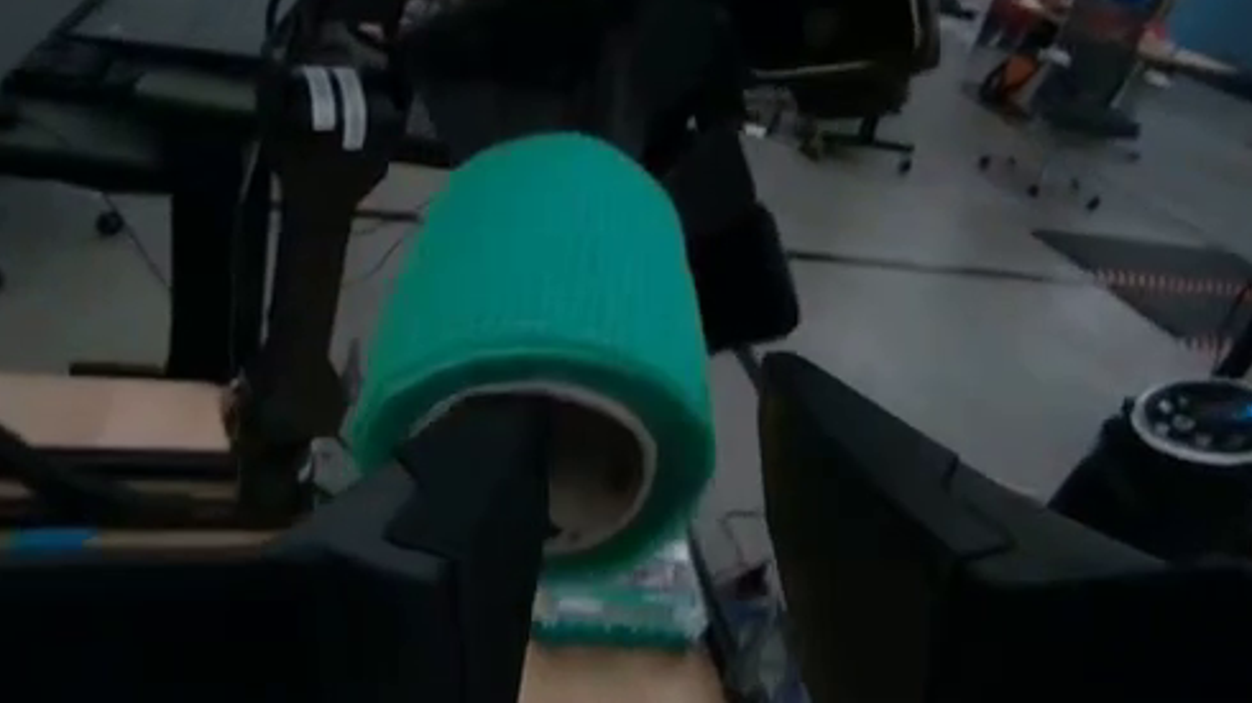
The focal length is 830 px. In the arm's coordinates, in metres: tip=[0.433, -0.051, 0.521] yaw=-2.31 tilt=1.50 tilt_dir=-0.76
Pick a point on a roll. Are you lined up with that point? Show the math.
Roll: pixel (540, 336)
Going straight down, the gripper lands at: (639, 387)
Offset right in the picture ≈ -0.016 m
Offset up in the picture ≈ -0.012 m, ignoring height (the point only appears above the landing spot because of the viewpoint)
Picture right, in the arm's axes = (cos(yaw), sin(yaw)) = (cos(-2.31), sin(-2.31)) = (-0.674, -0.739)
Picture up, in the arm's axes = (-sin(yaw), cos(yaw)) = (0.739, -0.674)
Move = offset right · picture right + offset up · picture up = -0.016 · (-0.674, -0.739) + (-0.012) · (0.739, -0.674) = (0.002, 0.020) m
Target = tip + move = (0.433, -0.051) + (0.002, 0.020) = (0.435, -0.031) m
Distance to move = √(0.002² + 0.020²) = 0.02010 m
Lined up (within 0.02 m)? 0.02010 ≥ 0.02, so no
